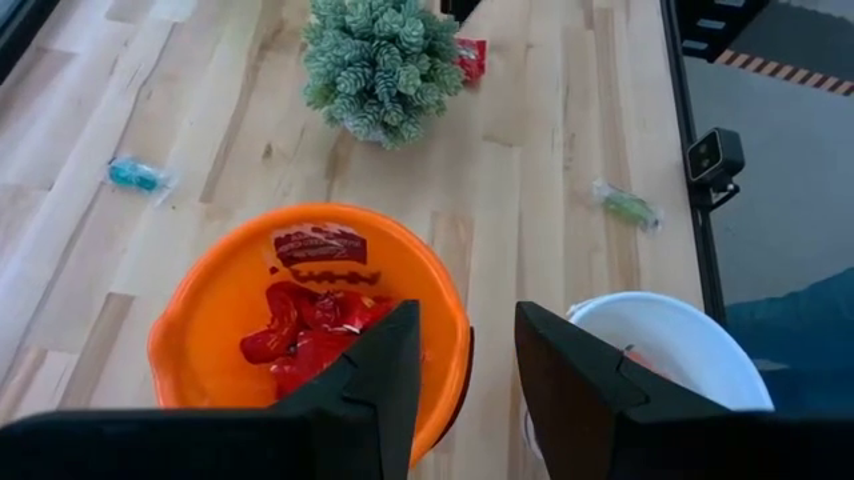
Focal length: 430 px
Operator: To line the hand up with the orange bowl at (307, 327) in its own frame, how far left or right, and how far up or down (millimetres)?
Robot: Move the gripper 99 millimetres to the left and 106 millimetres down.
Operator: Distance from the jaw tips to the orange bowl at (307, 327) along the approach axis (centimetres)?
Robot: Still 17.3 centimetres.
